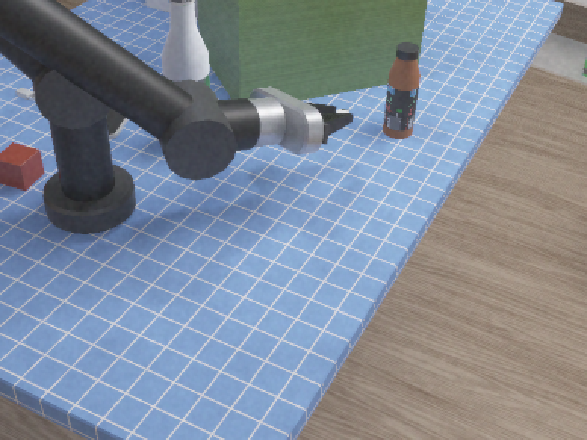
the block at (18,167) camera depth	102.4cm.
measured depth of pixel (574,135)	265.2cm.
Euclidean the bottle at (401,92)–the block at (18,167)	50.5cm.
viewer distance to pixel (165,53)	103.2cm.
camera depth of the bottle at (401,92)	111.0cm.
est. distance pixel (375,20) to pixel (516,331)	107.1cm.
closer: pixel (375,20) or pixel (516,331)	Pixel (375,20).
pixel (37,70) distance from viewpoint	85.7cm.
